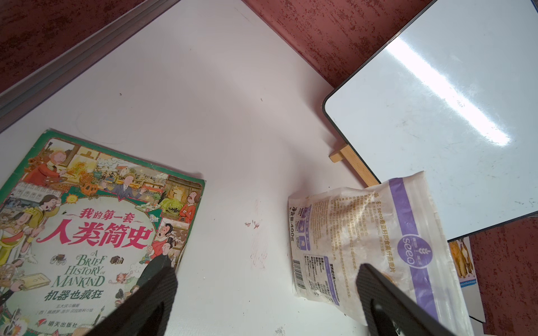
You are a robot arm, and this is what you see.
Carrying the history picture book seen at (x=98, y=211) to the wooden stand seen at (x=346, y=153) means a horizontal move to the right in the frame.
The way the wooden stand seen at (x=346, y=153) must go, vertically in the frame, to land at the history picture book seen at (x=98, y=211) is down.
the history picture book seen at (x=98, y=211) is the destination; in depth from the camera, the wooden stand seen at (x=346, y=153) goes closer
